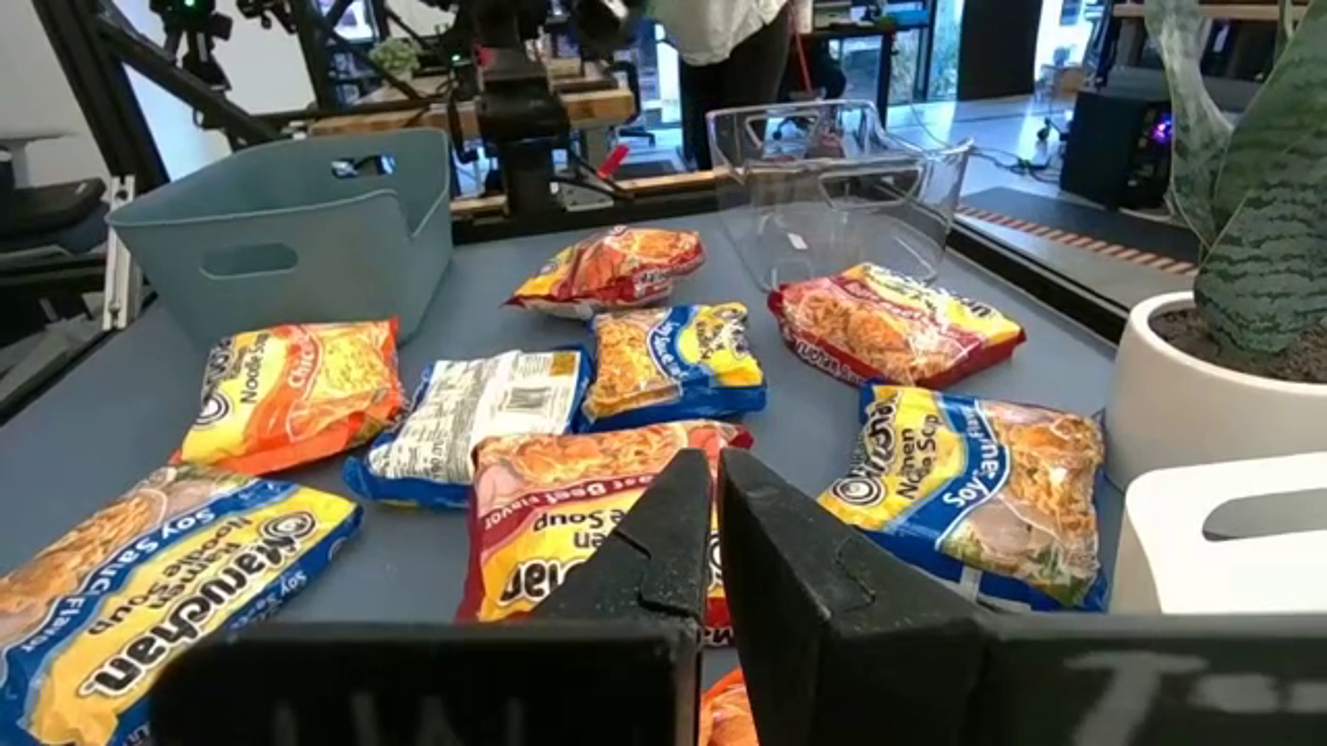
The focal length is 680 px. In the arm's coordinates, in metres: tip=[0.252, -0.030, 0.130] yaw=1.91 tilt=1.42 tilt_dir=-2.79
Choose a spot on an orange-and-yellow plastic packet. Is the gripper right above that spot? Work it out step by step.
Orange-and-yellow plastic packet: at (301, 384)
Spot straight below the gripper: below the image
Offset right in the image ~ -0.216 m
Offset up in the image ~ 0.232 m
Image right, in the arm's axes = (cos(yaw), sin(yaw)) = (cos(1.91), sin(1.91)) = (-0.333, 0.943)
Image up, in the arm's axes = (-sin(yaw), cos(yaw)) = (-0.943, -0.333)
Move = offset right * image right + offset up * image up = -0.216 * (-0.333, 0.943) + 0.232 * (-0.943, -0.333) = (-0.147, -0.281) m
Goal = tip + move = (0.252, -0.030) + (-0.147, -0.281) = (0.105, -0.311) m
Length of the move = sqrt((-0.147)**2 + (-0.281)**2) = 0.317 m
Lined up (within 0.02 m)? 0.317 >= 0.02, so no
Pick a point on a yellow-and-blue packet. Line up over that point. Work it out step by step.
Yellow-and-blue packet: at (187, 560)
Spot straight below the gripper: below the image
Offset right in the image ~ -0.213 m
Offset up in the image ~ 0.113 m
Image right, in the arm's axes = (cos(yaw), sin(yaw)) = (cos(1.91), sin(1.91)) = (-0.333, 0.943)
Image up, in the arm's axes = (-sin(yaw), cos(yaw)) = (-0.943, -0.333)
Move = offset right * image right + offset up * image up = -0.213 * (-0.333, 0.943) + 0.113 * (-0.943, -0.333) = (-0.036, -0.238) m
Goal = tip + move = (0.252, -0.030) + (-0.036, -0.238) = (0.216, -0.268) m
Length of the move = sqrt((-0.036)**2 + (-0.238)**2) = 0.241 m
Lined up already (within 0.02 m)? 0.241 >= 0.02, so no
